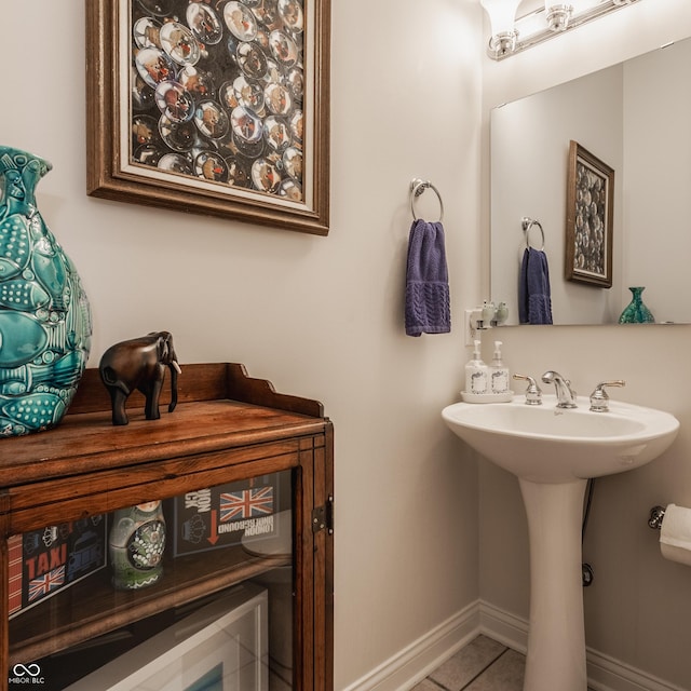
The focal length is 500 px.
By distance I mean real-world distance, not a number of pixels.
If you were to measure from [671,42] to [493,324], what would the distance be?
931 millimetres

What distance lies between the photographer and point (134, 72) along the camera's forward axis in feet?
3.06

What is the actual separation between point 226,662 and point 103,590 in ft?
0.87

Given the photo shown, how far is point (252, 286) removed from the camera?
116 cm

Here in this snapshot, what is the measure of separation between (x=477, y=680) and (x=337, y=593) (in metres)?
0.61

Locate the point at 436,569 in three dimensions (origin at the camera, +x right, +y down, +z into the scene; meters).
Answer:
(0.30, 0.75, 1.67)

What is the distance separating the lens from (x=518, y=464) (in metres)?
1.27

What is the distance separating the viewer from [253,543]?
793 mm

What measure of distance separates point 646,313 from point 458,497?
0.84 metres

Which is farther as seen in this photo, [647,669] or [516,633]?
[516,633]

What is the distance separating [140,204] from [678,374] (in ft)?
4.68

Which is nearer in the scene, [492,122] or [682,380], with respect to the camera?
[682,380]

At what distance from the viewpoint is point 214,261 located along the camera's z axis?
1.10m

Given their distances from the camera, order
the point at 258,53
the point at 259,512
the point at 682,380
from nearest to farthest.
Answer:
the point at 259,512
the point at 258,53
the point at 682,380

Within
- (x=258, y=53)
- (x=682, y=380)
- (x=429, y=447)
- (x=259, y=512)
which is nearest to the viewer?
(x=259, y=512)

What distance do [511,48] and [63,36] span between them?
1.35 metres

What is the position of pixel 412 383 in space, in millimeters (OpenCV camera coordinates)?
(210, 120, 1558)

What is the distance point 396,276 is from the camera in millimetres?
1492

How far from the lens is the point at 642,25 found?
143 cm

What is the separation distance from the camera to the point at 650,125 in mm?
1402

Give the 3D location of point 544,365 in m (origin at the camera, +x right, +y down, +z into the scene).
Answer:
(0.66, 0.07, 1.66)

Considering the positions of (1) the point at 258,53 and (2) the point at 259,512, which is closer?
(2) the point at 259,512

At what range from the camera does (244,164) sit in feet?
3.62
